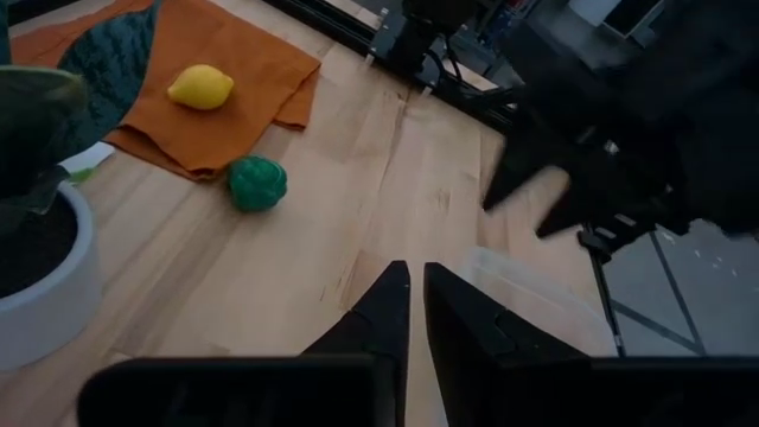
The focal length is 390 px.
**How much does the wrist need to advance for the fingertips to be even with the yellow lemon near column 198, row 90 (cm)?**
29.6 cm

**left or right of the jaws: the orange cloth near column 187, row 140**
left

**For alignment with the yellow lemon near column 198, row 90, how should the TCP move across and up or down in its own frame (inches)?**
left 7.5 in, up 1.8 in

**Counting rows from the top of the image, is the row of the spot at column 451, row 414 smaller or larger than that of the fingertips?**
larger

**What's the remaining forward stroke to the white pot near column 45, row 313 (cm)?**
7.1 cm

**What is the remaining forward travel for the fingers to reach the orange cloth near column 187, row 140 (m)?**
0.266 m

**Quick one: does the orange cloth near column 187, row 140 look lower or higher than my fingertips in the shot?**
higher

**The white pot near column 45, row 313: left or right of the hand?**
left

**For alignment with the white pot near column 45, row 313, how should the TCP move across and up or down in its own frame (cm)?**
left 18.5 cm, down 5.9 cm

